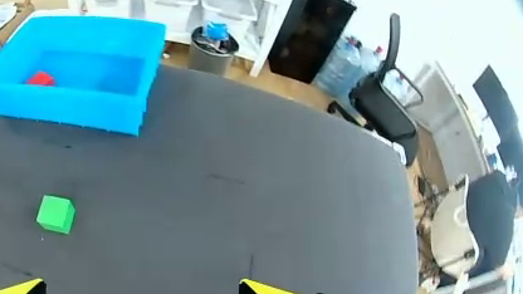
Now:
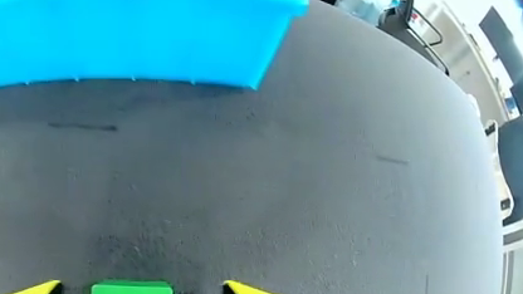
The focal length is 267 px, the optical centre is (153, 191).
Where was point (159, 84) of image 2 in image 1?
[96, 132]
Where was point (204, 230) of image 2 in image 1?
[97, 192]
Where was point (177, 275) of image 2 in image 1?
[82, 207]
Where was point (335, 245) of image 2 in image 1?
[159, 211]
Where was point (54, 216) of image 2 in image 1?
[42, 179]
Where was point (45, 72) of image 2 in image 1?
[50, 119]
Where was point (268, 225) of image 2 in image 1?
[124, 195]
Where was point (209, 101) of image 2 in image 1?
[115, 142]
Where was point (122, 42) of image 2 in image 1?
[80, 114]
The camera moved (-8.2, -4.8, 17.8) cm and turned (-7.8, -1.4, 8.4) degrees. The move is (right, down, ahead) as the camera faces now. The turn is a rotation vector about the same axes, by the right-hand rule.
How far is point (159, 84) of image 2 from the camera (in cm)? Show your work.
Same point in image 1: (96, 132)
Lens distortion: too large to triangulate
Depth ≈ 14.1 cm
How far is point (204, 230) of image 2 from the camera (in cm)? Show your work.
Same point in image 1: (97, 192)
Lens distortion: small
With the camera's turn undone = (97, 192) rotated by (7.8, 1.4, -8.4) degrees = (101, 163)
Parallax in x = 101 − 204 = -103 px
Pixels from centre = 101 − 153 = -52 px
Depth = (focal length × move right − pixels from centre × move ahead) / parallax = (267 × (-8.2) − (-52) × 17.8) / (-103) = (-2189.4 − (-925.6)) / (-103) = -1263.8 / (-103) = 12.3 cm
